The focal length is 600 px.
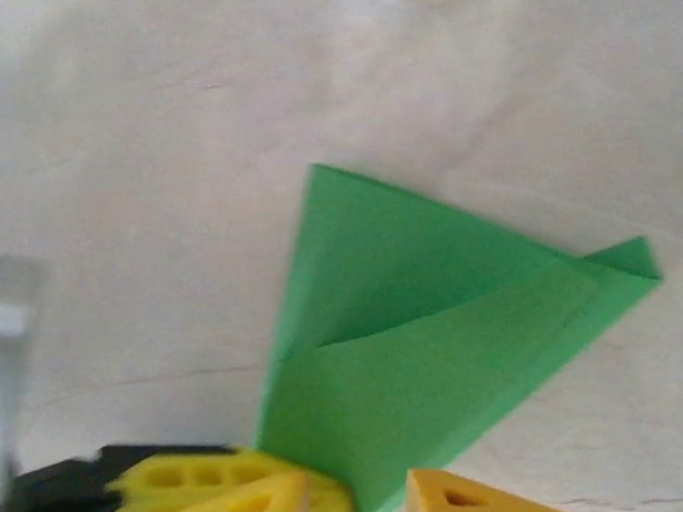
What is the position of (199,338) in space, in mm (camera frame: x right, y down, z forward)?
(-45, 26, 190)

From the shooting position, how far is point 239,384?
0.18 metres

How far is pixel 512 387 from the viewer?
14.3 cm

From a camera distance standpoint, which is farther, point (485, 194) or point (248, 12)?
point (248, 12)

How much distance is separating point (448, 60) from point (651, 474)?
10.4cm

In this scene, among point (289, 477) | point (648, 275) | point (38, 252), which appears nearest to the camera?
point (289, 477)

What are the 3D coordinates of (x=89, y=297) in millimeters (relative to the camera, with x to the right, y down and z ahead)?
(-89, 15, 212)

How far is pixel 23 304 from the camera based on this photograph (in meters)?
0.11

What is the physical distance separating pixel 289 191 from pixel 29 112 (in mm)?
109

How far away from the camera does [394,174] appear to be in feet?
0.49

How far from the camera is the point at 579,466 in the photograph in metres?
0.14

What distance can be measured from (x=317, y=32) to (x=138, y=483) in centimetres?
12.2

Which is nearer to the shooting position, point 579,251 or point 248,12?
point 579,251

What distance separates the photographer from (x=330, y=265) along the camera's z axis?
0.16 meters

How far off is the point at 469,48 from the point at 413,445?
10.0 centimetres

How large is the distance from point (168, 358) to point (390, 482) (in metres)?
0.08

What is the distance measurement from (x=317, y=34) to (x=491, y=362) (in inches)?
3.64

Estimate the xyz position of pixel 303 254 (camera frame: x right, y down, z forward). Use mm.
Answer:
(-10, 0, 166)

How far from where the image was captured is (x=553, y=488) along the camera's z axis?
0.14 meters

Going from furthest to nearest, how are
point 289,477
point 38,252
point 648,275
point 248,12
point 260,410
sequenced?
point 38,252
point 260,410
point 248,12
point 648,275
point 289,477

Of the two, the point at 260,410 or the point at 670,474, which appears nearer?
the point at 670,474

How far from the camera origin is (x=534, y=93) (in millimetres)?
131

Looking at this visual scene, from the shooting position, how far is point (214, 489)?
0.15m
